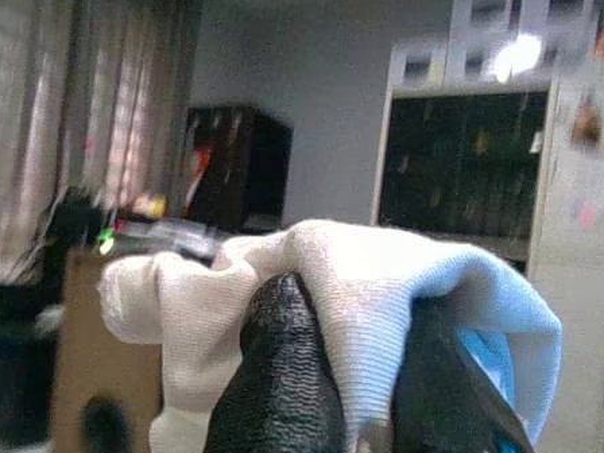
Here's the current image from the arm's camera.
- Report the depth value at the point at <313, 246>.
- 0.089 m
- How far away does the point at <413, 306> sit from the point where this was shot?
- 0.080 m
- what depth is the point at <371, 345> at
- 0.067 m
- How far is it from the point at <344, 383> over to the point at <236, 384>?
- 0.013 m
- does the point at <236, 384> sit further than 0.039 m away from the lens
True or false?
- True
